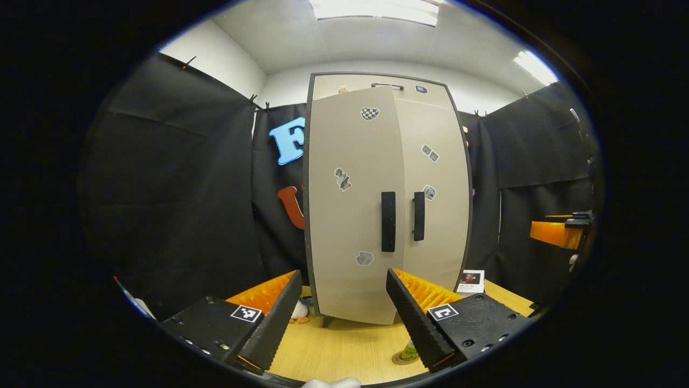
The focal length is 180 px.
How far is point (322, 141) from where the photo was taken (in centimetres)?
42.1

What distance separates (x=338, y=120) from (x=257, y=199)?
0.89m

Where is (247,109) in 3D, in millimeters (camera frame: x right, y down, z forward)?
(-654, -645, 853)

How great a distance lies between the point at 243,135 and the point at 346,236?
961 mm

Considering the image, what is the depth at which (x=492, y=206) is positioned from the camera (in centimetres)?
86.9

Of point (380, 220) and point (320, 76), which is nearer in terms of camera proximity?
point (380, 220)

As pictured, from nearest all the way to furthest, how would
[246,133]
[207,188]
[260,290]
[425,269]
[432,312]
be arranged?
[432,312], [260,290], [425,269], [207,188], [246,133]

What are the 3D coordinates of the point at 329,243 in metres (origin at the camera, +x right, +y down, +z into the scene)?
(-0.048, 0.132, 0.420)

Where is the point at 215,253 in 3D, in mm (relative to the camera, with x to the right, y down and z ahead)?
(-680, 327, 655)

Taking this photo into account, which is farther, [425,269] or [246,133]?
[246,133]

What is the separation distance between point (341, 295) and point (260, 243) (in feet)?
2.86

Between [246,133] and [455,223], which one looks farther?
[246,133]

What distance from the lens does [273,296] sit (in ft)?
0.30

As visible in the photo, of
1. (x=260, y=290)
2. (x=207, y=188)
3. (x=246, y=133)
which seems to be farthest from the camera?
(x=246, y=133)

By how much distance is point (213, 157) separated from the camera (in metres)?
0.67

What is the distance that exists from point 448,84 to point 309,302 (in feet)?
7.84

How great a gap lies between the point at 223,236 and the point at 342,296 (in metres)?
0.72

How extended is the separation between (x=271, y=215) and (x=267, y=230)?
0.12 m

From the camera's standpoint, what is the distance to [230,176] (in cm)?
79.7

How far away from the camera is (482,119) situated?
871mm

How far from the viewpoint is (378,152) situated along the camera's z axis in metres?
0.36

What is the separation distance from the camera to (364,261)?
0.38 m

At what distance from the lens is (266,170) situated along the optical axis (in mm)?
1045
